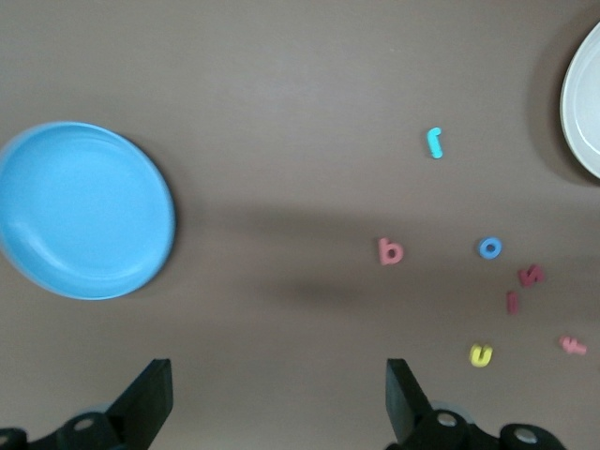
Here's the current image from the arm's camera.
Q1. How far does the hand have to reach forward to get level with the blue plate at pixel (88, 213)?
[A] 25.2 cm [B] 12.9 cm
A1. [A] 25.2 cm

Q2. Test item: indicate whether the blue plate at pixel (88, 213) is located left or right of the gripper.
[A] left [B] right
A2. [A] left

